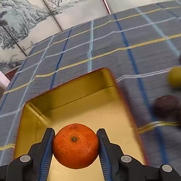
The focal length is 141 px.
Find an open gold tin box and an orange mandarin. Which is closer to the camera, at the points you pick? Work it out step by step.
Open gold tin box: at (74, 98), depth ~ 27.1 cm
Orange mandarin: at (75, 145), depth ~ 9.3 cm
Depths: 9.3 < 27.1
Closer: orange mandarin
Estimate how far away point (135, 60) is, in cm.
27.4
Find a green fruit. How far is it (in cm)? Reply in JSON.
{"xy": [176, 77], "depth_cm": 16.8}
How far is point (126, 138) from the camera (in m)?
0.182
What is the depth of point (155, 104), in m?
0.170
